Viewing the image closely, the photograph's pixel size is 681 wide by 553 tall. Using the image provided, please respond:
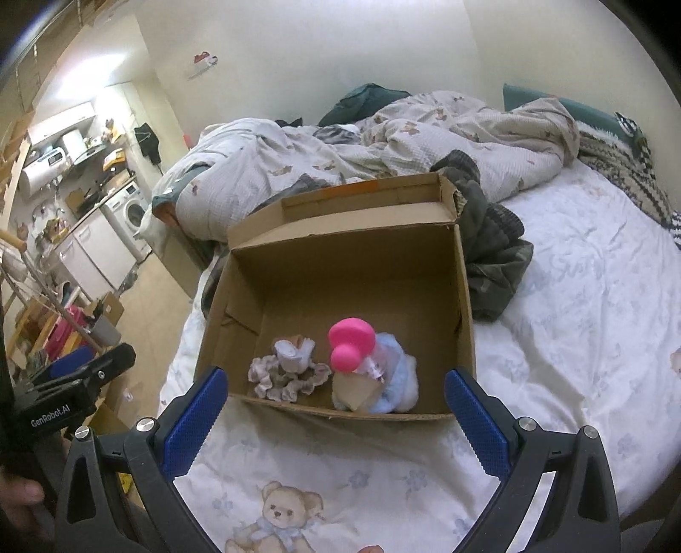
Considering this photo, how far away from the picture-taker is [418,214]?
29.5 centimetres

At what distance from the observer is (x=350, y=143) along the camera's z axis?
38.19 inches

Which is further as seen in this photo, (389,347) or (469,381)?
(389,347)

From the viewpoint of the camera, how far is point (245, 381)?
0.334 m

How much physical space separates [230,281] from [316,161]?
21.43 inches

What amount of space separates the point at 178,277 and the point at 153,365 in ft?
1.803

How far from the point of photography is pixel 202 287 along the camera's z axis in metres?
0.558

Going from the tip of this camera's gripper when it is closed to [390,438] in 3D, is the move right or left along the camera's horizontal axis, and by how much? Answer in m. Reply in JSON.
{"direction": "right", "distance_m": 0.052}

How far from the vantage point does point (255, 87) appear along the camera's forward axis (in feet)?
3.944

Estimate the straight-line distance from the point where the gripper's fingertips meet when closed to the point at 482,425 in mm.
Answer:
75

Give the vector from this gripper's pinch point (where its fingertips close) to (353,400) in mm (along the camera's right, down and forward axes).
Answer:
(13, 58, 91)

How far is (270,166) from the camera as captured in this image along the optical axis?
2.072 feet

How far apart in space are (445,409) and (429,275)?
168 millimetres

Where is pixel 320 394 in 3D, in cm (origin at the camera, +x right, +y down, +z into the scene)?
(-2.2, 12.0, 29.7)

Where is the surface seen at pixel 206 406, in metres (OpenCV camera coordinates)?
(-0.052, 0.044, 0.087)

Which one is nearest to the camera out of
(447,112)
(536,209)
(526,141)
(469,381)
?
(469,381)

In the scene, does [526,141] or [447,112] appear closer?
[526,141]

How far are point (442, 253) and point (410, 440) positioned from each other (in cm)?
20.5

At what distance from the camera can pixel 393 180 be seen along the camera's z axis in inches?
15.53

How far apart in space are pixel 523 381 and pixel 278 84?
180.2cm

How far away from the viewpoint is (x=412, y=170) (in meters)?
0.445

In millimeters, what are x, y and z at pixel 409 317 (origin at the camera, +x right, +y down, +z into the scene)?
(88, 27, 315)

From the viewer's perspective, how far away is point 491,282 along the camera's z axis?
0.285m

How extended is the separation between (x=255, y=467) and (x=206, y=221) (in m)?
0.515

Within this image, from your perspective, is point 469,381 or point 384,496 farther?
point 384,496

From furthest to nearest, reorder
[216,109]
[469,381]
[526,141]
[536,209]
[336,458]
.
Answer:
[216,109] → [526,141] → [536,209] → [336,458] → [469,381]

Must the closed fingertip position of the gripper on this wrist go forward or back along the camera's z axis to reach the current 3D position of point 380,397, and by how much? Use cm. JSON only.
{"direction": "forward", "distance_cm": 10.4}
